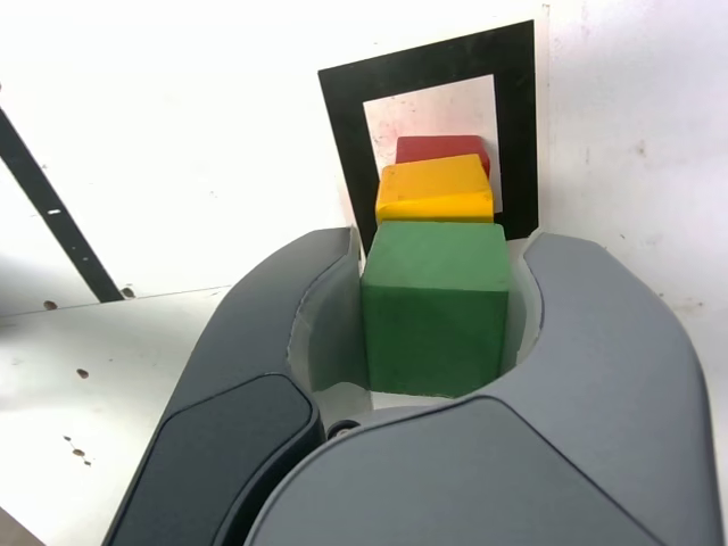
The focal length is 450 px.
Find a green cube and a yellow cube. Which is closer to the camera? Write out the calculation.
Green cube: pixel (436, 279), depth: about 11.6 cm
Yellow cube: pixel (448, 188), depth: about 15.7 cm
Comparison: 11.6 < 15.7
Closer to the camera: green cube
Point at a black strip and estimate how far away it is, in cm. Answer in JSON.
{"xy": [66, 230], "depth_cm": 27.3}
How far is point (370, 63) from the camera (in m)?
0.204
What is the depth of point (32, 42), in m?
0.214
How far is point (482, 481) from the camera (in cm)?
5.3
